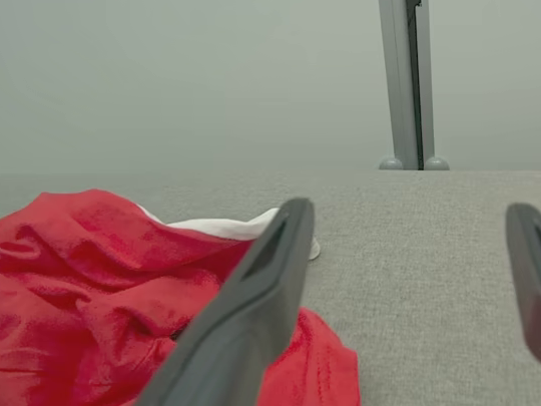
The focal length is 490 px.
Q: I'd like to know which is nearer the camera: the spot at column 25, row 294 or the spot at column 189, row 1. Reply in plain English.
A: The nearer one is the spot at column 25, row 294.
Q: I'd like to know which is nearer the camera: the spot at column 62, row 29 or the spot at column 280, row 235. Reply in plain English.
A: The nearer one is the spot at column 280, row 235.
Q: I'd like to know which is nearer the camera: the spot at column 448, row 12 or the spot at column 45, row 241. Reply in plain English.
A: The nearer one is the spot at column 45, row 241.
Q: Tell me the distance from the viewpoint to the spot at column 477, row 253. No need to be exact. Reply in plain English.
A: The depth is 12 inches.
